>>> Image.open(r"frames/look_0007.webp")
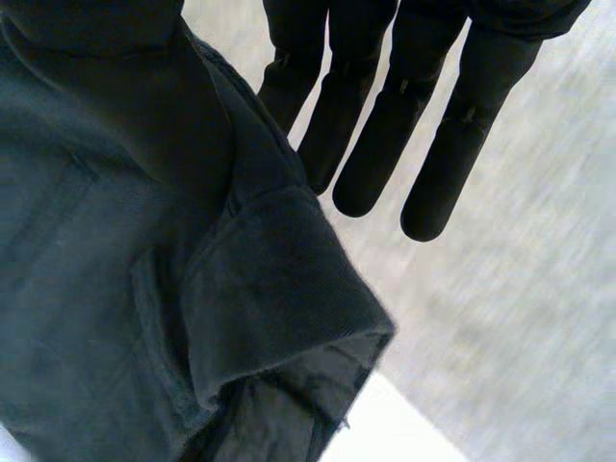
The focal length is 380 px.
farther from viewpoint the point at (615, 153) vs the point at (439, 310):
the point at (439, 310)
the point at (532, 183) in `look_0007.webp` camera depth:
532 millimetres
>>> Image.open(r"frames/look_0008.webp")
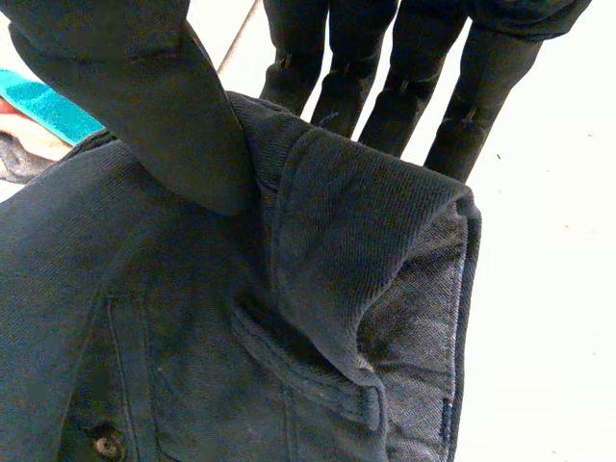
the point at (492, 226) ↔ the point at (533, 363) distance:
220 millimetres
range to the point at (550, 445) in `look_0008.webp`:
572 millimetres
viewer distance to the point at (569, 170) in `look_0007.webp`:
512 millimetres
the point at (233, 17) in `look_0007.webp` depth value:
754 millimetres
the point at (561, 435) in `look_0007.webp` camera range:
535 millimetres
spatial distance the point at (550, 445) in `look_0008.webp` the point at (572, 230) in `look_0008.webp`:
329 millimetres
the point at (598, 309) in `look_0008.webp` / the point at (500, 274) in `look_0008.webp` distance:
134 millimetres
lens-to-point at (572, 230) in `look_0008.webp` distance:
547 millimetres
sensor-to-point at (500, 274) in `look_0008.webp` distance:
603 millimetres
